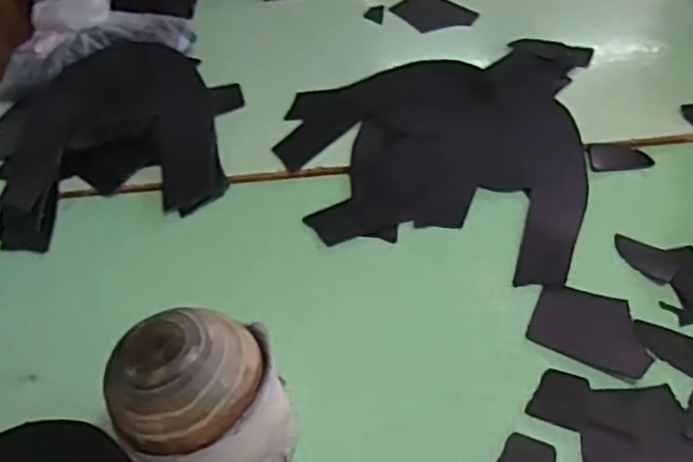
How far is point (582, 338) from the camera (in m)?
0.606
